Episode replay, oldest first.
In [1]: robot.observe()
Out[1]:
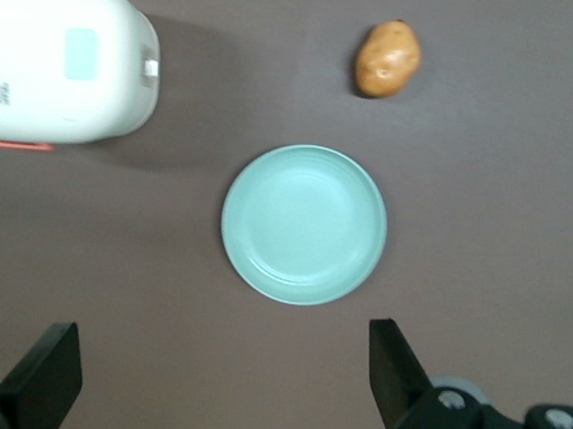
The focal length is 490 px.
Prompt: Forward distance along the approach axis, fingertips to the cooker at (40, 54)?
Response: 11.6 in

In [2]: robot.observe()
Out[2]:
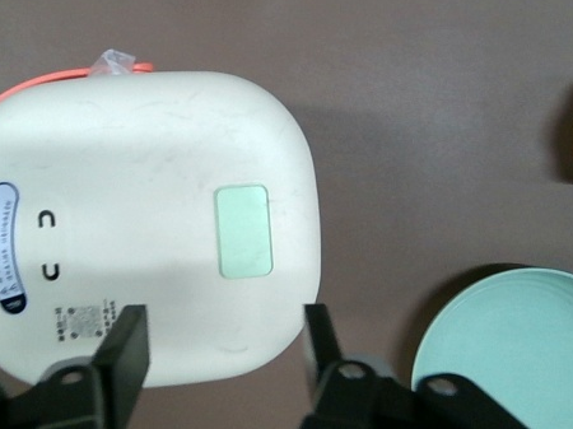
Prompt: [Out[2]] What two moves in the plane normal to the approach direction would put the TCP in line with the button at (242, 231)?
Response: 0.0 in to the right and 0.1 in up

